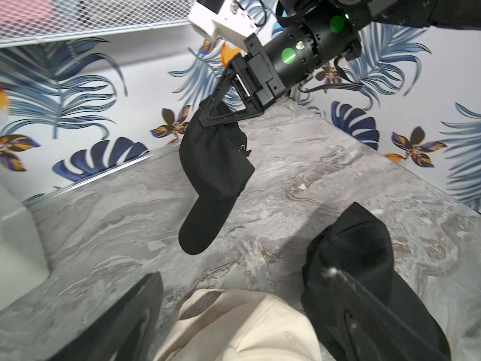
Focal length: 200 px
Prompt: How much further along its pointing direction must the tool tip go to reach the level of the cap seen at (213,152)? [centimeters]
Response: 18cm

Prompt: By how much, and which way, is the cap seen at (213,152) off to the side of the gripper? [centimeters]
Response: 4cm to the left

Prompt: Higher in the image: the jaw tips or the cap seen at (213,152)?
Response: the cap seen at (213,152)

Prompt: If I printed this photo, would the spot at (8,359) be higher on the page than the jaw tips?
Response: no

